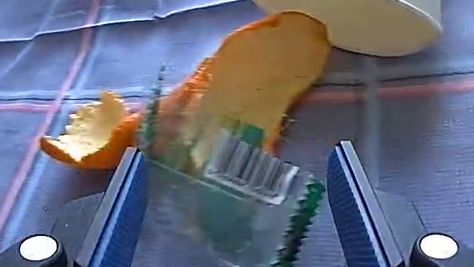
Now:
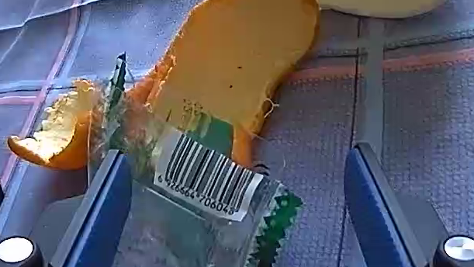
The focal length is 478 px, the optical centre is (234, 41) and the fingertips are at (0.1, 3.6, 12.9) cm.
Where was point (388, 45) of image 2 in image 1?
[382, 77]
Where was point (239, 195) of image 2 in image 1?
[279, 182]
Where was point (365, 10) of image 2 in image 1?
[366, 48]
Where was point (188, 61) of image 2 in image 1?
[219, 79]
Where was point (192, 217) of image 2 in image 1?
[235, 202]
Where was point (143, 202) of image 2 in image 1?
[190, 191]
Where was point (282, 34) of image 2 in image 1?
[299, 63]
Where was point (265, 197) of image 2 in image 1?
[299, 184]
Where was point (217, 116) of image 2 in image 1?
[252, 123]
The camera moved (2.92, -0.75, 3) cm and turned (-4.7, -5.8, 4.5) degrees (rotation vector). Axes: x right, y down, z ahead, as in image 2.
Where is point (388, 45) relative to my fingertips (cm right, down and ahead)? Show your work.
Match in image 1: (382, 77)
Lens distortion: small
Without the rotation = (382, 77) rotated by (4.7, 5.8, -4.5) degrees = (438, 24)
Disparity in x = 438 - 388 = 50 px
Pixels from centre = 438 - 234 = 204 px
Depth = (focal length * move right - pixels from centre * move ahead) / disparity = (478 * 2.92 - 204 * 3) / 50 = (1395.76 - 612) / 50 = 783.76 / 50 = 15.7 cm
Right of the camera: about 5.3 cm
Down from the camera: about 0.1 cm
From the fingertips = (right, down, depth) - fingertips = (5.3, 0.1, 15.7) - (0.1, 3.6, 12.9) = (5.2, -3.5, 2.8) cm
Between the fingers? no
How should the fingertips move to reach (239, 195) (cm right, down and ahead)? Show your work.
Match in image 1: (279, 182)
Lens distortion: small
Without the rotation = (279, 182) rotated by (4.7, 5.8, -4.5) degrees = (336, 136)
Disparity in x = 336 - 239 = 97 px
Pixels from centre = 336 - 234 = 102 px
Depth = (focal length * move right - pixels from centre * move ahead) / disparity = (478 * 2.92 - 102 * 3) / 97 = (1395.76 - 306) / 97 = 1089.76 / 97 = 11.2 cm
Right of the camera = (x - centre x) * depth / focal length = (239 - 234) * 11.2 / 478 = 0.1 cm
Down from the camera = (y - centre y) * depth / focal length = (195 - 41) * 11.2 / 478 = 3.6 cm
From the fingertips = (right, down, depth) - fingertips = (0.1, 3.6, 11.2) - (0.1, 3.6, 12.9) = (0.0, 0.0, -1.7) cm
Between the fingers? yes
